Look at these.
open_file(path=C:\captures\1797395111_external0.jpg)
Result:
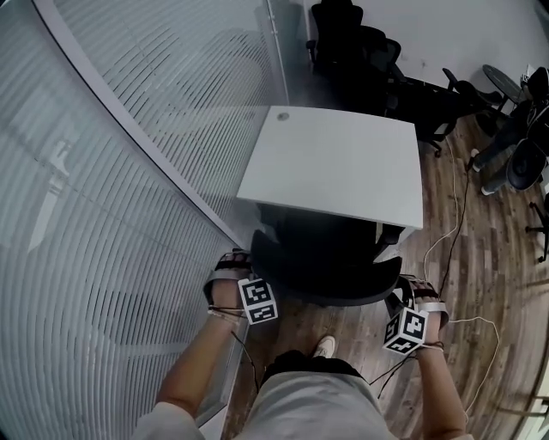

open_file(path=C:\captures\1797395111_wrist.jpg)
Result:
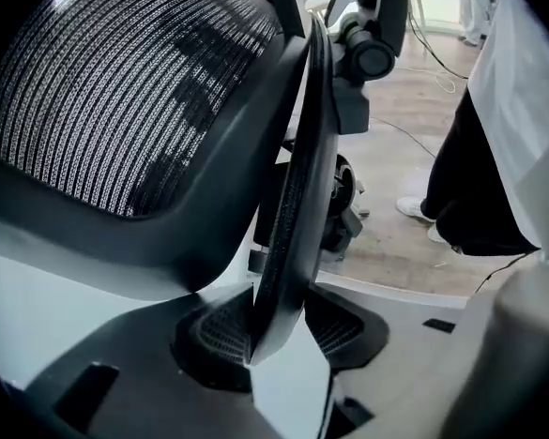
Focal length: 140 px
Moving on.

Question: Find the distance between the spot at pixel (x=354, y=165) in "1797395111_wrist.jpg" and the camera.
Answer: 103.4 centimetres, roughly.

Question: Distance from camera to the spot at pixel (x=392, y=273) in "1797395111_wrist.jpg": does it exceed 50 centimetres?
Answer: Yes

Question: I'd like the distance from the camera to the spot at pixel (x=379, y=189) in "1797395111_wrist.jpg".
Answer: That's 90.4 centimetres.

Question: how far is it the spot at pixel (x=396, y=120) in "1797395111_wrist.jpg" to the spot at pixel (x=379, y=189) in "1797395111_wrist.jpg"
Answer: approx 69.2 centimetres

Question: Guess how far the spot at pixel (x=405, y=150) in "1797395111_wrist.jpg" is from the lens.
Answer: Looks like 79.3 centimetres.

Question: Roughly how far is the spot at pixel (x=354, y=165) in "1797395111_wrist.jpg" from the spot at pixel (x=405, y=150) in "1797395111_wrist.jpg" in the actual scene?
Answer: roughly 43.6 centimetres

